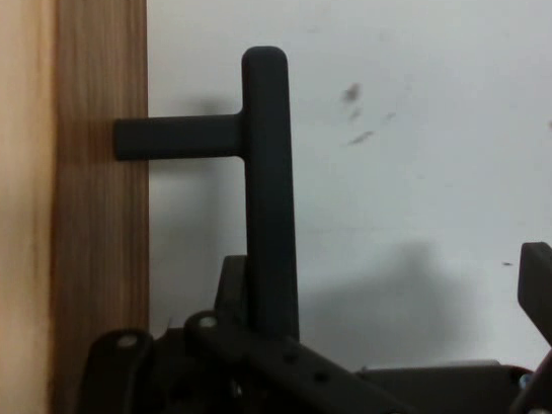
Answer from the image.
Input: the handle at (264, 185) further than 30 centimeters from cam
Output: no
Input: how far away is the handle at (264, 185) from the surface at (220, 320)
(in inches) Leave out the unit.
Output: 1.8
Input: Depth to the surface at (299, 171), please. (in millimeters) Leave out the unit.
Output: 253
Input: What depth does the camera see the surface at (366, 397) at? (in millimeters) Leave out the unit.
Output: 100
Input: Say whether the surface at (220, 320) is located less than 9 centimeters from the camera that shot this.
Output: no
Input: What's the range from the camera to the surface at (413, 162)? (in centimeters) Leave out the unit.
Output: 25.4
